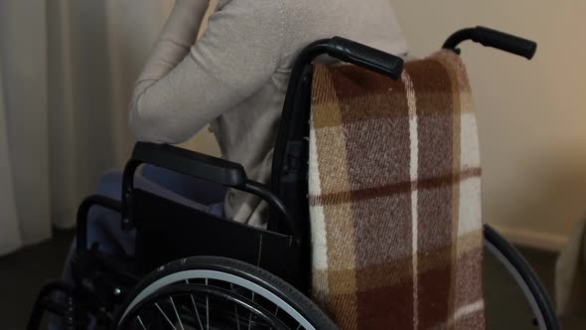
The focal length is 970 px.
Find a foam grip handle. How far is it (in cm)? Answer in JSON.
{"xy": [366, 57], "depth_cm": 147.3}
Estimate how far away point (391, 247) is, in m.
1.639
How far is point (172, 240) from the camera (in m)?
1.738
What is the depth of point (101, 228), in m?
1.946
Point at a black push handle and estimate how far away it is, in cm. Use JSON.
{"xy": [494, 41], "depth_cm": 181.5}
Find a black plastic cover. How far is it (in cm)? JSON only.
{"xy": [191, 163], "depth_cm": 159.0}
